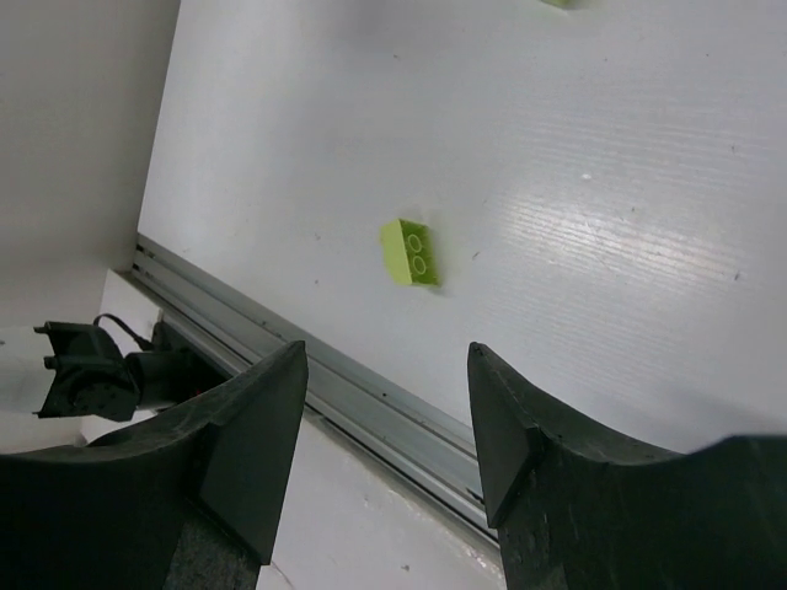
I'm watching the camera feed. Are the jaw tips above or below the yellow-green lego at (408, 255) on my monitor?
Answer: The jaw tips appear below the yellow-green lego at (408, 255) in the camera image.
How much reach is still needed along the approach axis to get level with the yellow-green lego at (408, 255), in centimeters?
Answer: The remaining forward travel before the fingers are even with the yellow-green lego at (408, 255) is 14.5 cm.
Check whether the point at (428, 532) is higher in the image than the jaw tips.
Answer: No.
